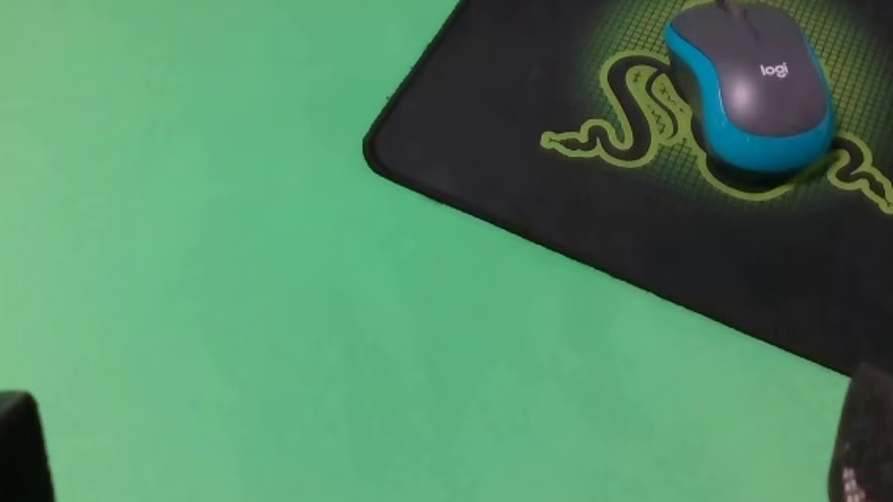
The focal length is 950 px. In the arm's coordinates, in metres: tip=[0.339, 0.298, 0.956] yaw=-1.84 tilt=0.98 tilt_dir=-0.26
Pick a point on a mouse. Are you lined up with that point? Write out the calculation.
Mouse: at (746, 66)
Where the gripper would land if lowered straight down: below the image
Gap right in the image ≈ 0.142 m
Gap up in the image ≈ 0.229 m
Image right, in the arm's axes = (cos(yaw), sin(yaw)) = (cos(-1.84), sin(-1.84)) = (-0.266, -0.964)
Image up, in the arm's axes = (-sin(yaw), cos(yaw)) = (0.964, -0.266)
Move = gap right × image right + gap up × image up = 0.142 × (-0.266, -0.964) + 0.229 × (0.964, -0.266) = (0.183, -0.198) m
Goal = tip + move = (0.339, 0.298) + (0.183, -0.198) = (0.522, 0.100) m
Distance to move = √(0.183² + (-0.198)²) = 0.270 m
Lined up (within 0.02 m)? 0.270 ≥ 0.02, so no
